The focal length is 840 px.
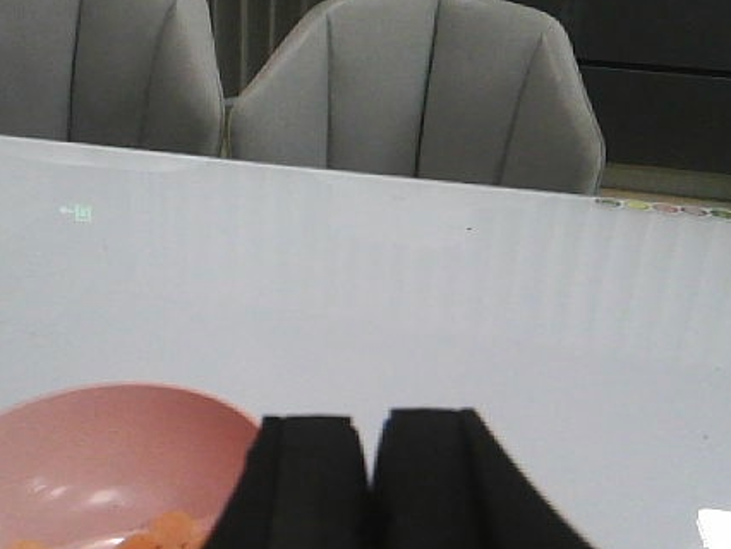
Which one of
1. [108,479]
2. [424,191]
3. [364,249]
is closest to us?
[108,479]

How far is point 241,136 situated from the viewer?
1.09 meters

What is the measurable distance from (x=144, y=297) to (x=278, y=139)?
22.00 inches

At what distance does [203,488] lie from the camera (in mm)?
385

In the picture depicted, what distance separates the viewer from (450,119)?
116.3cm

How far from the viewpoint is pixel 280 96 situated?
3.663 ft

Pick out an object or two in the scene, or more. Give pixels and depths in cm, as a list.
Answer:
- bowl [66, 513]: 37.1 cm

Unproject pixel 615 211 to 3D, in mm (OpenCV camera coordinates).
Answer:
(249, -63, 848)

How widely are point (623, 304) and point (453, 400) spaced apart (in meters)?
0.21

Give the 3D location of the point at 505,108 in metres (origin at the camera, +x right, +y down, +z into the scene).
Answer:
(0.187, -0.222, 1.128)

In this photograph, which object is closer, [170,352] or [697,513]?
[697,513]

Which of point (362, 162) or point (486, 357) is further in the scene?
point (362, 162)

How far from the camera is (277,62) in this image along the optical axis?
1.12m

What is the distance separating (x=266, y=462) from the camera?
0.323 feet

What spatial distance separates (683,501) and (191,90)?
85.0 centimetres

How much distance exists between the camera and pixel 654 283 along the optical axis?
27.44 inches

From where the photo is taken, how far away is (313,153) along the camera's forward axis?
115.6 cm

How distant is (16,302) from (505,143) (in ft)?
2.38
